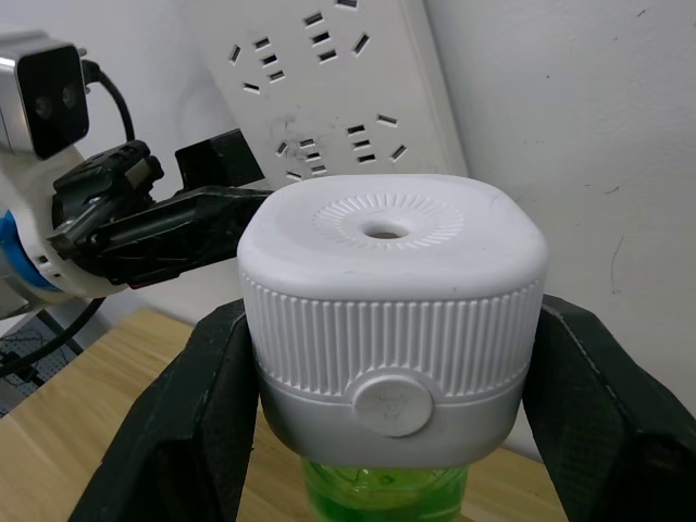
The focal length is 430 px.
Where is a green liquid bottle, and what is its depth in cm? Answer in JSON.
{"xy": [384, 485], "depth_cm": 8.5}
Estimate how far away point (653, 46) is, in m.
0.146
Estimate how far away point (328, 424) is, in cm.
7.3
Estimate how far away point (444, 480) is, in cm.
8.7
